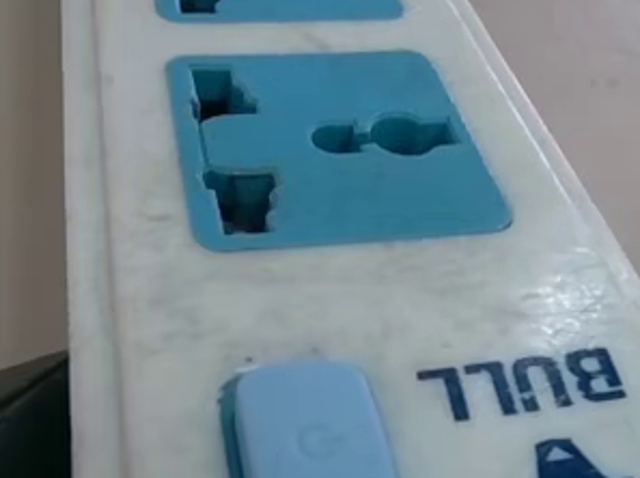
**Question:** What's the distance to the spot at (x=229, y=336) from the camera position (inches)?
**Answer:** about 2.9 inches

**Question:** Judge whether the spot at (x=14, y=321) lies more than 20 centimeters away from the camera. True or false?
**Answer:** false

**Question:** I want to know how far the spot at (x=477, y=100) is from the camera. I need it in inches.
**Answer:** about 4.1 inches

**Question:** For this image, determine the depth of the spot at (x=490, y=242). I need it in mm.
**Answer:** about 86 millimeters

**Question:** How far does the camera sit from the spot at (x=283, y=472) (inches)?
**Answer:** about 2.4 inches

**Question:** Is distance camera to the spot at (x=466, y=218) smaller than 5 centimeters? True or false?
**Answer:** false

